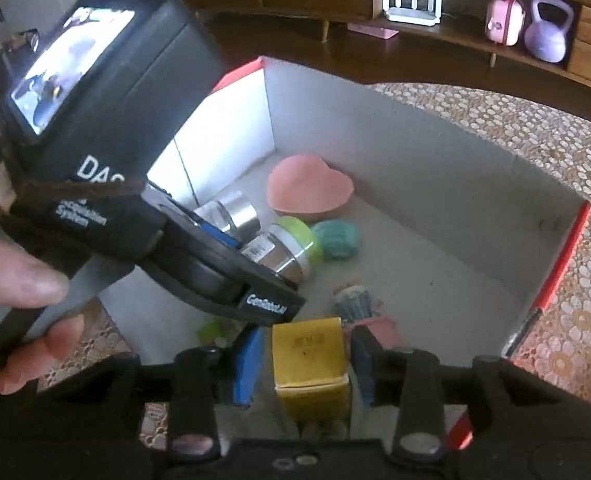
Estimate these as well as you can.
Of the spot at pixel 531,199 and the spot at pixel 92,360, nearest the camera position is the spot at pixel 531,199.
Of the spot at pixel 472,29 and the spot at pixel 13,44, nearest the camera position is the spot at pixel 472,29.
Of the spot at pixel 339,230 and the spot at pixel 351,422, nearest the camera position is the spot at pixel 351,422.
